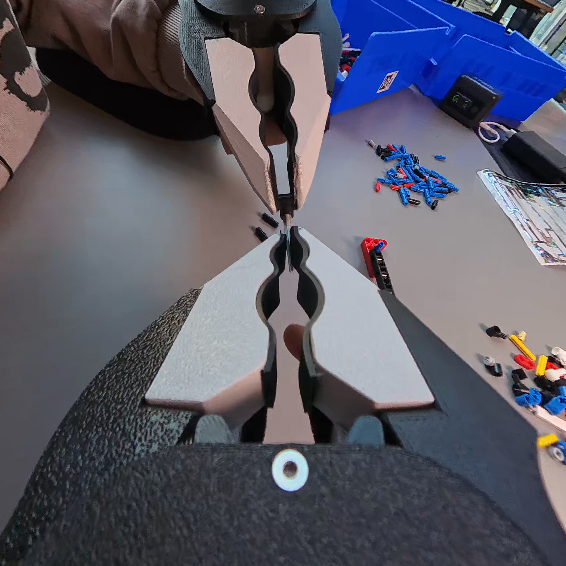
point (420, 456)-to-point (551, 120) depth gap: 305.5 centimetres
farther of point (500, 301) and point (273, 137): point (500, 301)
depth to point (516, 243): 34.1 centimetres
